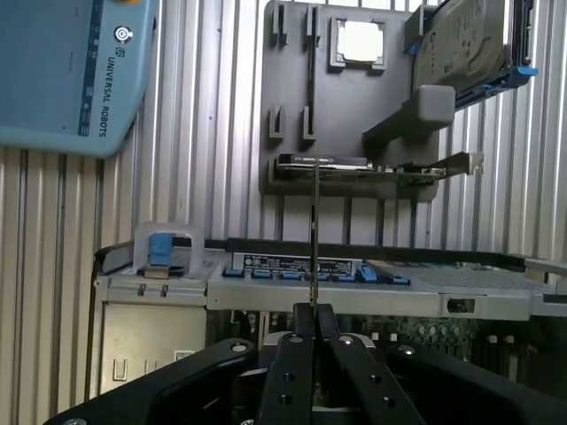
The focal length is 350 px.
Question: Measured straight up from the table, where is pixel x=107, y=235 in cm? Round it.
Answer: 0

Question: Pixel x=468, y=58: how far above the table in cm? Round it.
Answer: 12

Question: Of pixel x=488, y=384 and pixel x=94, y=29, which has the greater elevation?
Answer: pixel x=488, y=384

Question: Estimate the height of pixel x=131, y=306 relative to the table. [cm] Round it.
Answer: 17

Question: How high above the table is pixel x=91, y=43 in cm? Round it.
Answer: 4

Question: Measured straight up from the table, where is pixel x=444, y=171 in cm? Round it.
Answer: 9

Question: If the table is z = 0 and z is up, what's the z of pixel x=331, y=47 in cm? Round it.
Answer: 2

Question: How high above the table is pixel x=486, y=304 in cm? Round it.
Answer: 17

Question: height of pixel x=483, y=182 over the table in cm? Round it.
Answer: 0

